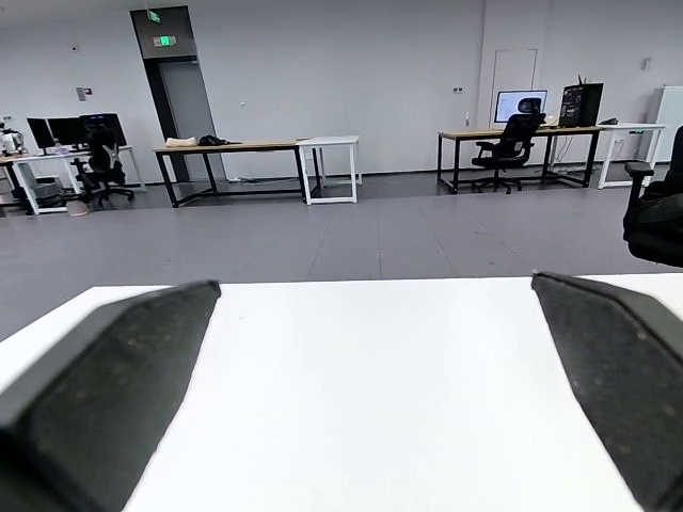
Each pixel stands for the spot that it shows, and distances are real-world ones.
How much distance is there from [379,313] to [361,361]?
0.091 m

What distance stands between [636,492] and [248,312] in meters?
0.435

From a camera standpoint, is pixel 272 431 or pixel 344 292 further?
pixel 344 292

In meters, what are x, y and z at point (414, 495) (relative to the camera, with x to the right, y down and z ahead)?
(0.040, 0.155, 0.225)

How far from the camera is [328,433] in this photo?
0.271 m

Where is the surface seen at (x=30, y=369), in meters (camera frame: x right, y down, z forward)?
(-0.050, 0.015, 0.048)

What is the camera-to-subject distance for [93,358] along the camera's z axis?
0.052m

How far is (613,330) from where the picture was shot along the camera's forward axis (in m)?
0.065

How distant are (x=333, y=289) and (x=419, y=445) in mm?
268

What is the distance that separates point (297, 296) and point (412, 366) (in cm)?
21.0

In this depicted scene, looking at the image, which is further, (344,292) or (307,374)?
(344,292)

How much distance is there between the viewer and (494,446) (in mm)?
254

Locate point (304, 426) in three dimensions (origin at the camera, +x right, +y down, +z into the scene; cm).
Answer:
(-4.6, 13.3, 27.9)

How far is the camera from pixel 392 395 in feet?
1.004

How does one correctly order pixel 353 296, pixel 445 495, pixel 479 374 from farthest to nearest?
pixel 353 296 > pixel 479 374 > pixel 445 495

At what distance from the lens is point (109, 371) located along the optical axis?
55mm

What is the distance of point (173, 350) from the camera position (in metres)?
0.071

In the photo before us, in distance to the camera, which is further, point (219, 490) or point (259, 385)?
point (259, 385)

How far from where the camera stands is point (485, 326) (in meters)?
0.394

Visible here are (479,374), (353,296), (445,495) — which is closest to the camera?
(445,495)

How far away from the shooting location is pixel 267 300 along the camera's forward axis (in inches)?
18.51

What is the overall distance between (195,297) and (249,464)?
8.95 inches
